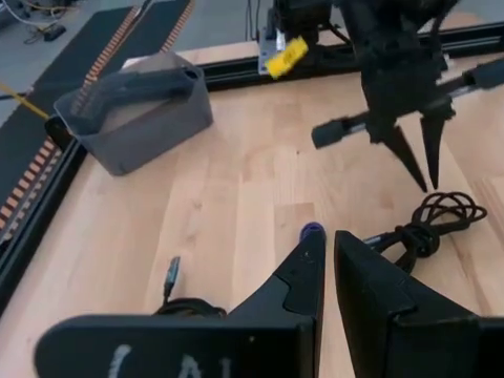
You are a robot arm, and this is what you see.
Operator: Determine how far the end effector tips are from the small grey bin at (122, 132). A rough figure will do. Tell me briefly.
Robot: About 431 millimetres straight-line.
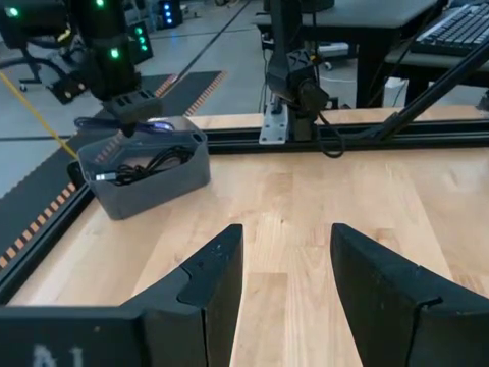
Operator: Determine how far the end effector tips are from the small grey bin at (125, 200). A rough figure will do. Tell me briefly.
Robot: About 444 millimetres straight-line.
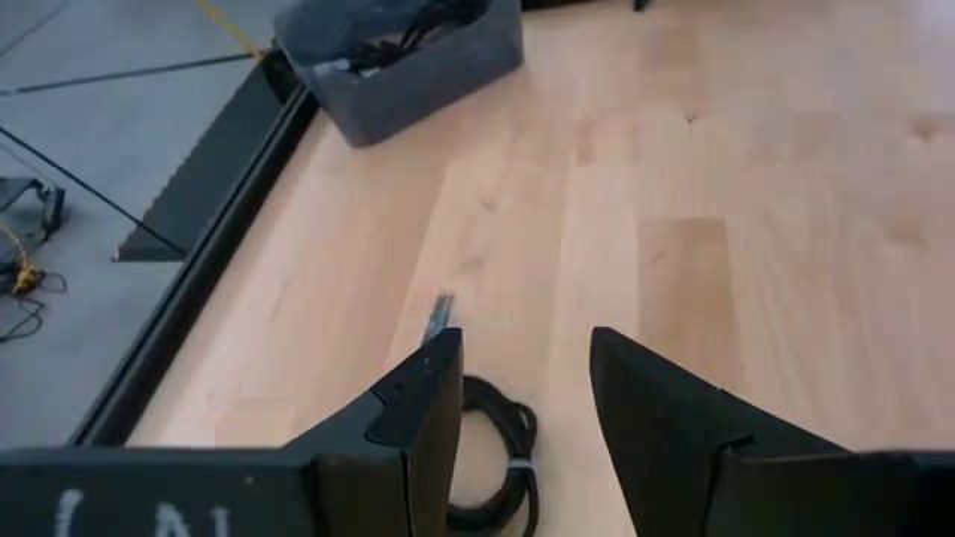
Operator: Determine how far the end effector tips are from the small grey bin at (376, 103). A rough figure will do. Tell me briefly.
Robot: About 332 millimetres straight-line.
